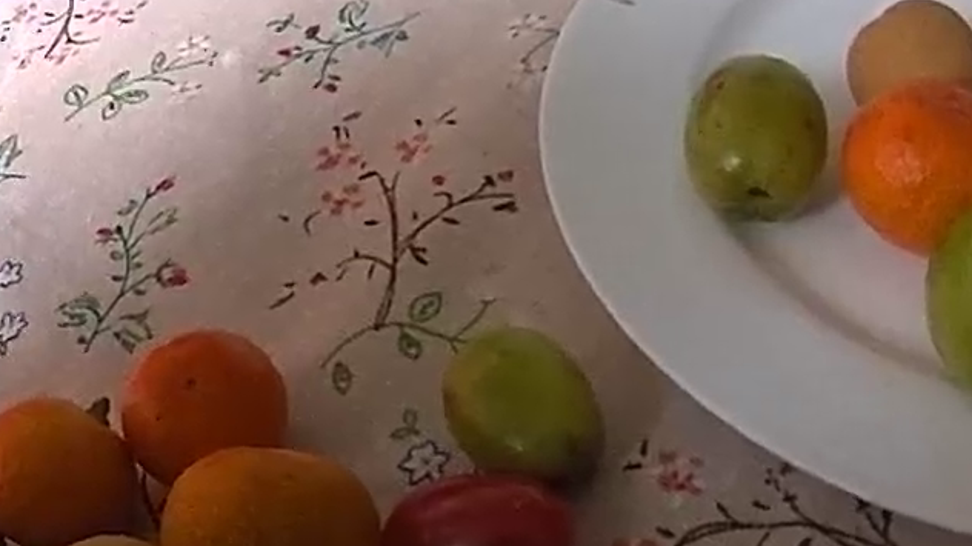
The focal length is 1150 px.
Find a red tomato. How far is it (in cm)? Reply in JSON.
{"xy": [468, 540], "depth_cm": 17.2}
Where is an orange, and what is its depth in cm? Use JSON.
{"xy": [929, 151], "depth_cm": 17.2}
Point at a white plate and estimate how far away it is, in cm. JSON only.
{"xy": [794, 332], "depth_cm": 18.5}
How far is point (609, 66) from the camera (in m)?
0.23
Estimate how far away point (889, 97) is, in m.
0.18
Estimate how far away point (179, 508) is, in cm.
17.9
